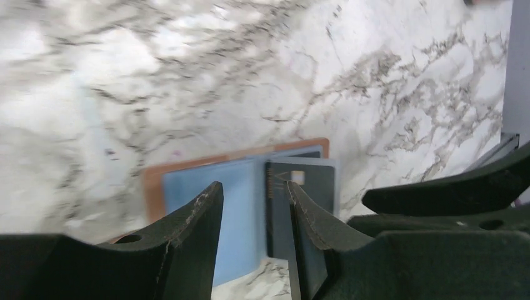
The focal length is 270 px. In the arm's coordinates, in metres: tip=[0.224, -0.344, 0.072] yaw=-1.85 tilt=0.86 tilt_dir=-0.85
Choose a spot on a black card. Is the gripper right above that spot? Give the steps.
Black card: pixel (310, 171)
Spot straight below the gripper: (216, 168)
Error right in the image: about 0.070 m
Error up in the image: about -0.007 m
Image right, in the arm's axes = (cos(yaw), sin(yaw)) = (cos(-1.85), sin(-1.85)) = (-0.276, -0.961)
Image up, in the arm's axes = (-sin(yaw), cos(yaw)) = (0.961, -0.276)
Move = error right * image right + error up * image up = 0.070 * (-0.276, -0.961) + (-0.007) * (0.961, -0.276) = (-0.026, -0.065) m
Target = tip + move = (0.224, -0.344) + (-0.026, -0.065) = (0.198, -0.409) m
Distance to move = sqrt((-0.026)^2 + (-0.065)^2) = 0.070 m
Lined up (within 0.02 m)? 0.070 >= 0.02, so no
